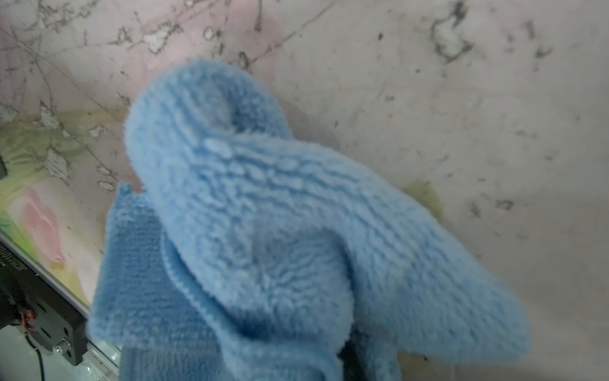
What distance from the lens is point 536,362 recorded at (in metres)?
0.09

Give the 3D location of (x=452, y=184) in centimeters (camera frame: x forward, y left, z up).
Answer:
(8.1, -4.5, 0.2)

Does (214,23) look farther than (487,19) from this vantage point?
Yes

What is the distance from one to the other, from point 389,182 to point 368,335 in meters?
0.04

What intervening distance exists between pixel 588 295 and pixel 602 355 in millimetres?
20

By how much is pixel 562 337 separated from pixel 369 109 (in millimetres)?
91

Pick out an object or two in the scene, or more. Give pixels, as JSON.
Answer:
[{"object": "bunched blue cloth", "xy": [279, 214]}]

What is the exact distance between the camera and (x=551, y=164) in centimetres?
7.0

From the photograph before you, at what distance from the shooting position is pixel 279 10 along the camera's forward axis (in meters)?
0.08

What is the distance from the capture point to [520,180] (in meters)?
0.07

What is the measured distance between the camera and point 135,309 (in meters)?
0.08

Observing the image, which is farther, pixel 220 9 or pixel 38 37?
pixel 38 37

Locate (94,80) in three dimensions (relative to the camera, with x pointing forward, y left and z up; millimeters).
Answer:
(127, 102, 50)

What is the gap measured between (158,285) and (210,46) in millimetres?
79

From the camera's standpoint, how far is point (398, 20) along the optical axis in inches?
2.80

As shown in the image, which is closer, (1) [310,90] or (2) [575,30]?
(2) [575,30]

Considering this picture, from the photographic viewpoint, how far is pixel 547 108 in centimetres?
6.6

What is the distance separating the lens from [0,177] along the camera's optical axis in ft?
0.67
